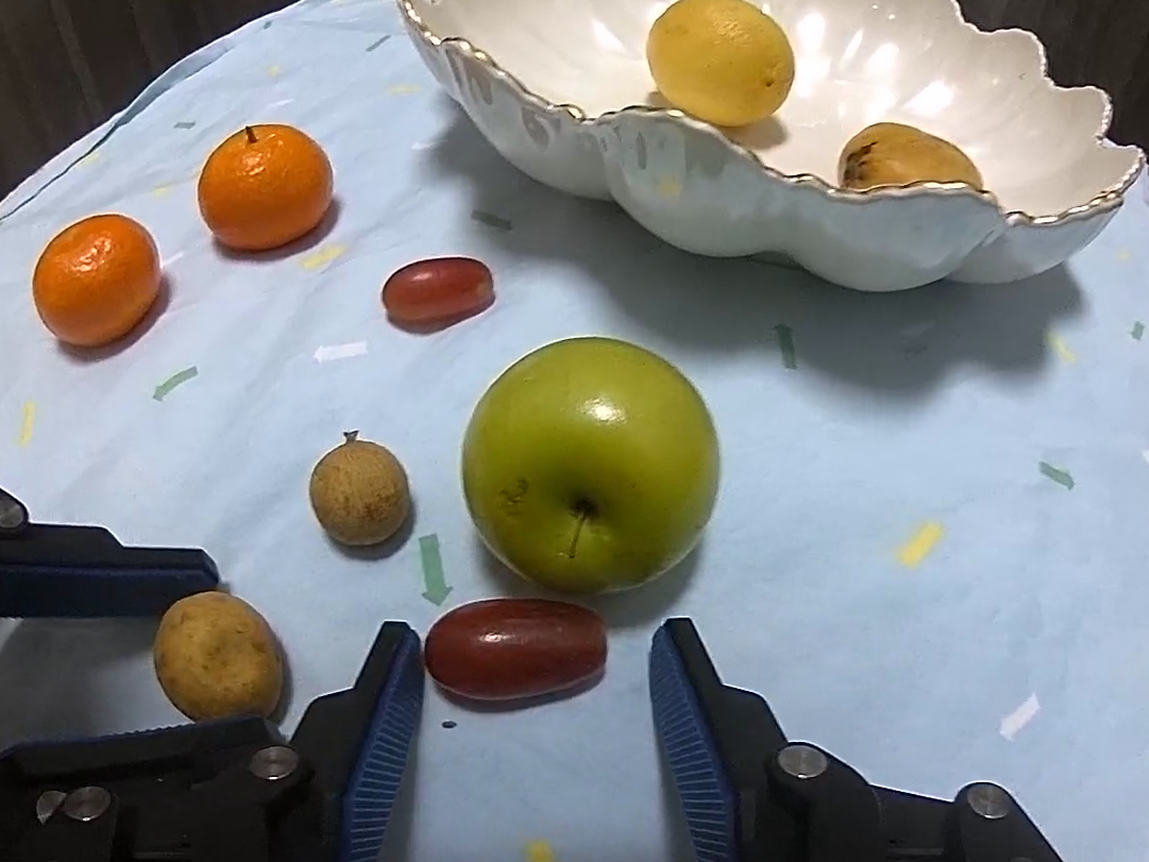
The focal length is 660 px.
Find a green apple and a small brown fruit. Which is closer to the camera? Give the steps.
Green apple: pixel (588, 466), depth ≈ 10.5 cm
Small brown fruit: pixel (360, 494), depth ≈ 12.7 cm
Compare the depths: 10.5 < 12.7
Answer: green apple
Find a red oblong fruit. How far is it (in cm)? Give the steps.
Position in the image: (516, 649)
Edges: (424, 652), (607, 652)
Size in the image = 607 − 424 = 183 px
Real size ≈ 3.3 cm
Depth = focal length × real size ÷ size in the image = 660 × 3.3 ÷ 183 = 11.9 cm
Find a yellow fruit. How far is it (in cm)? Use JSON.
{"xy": [721, 60], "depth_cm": 18.9}
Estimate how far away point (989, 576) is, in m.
0.128
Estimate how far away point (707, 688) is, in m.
0.095
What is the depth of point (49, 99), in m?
0.552
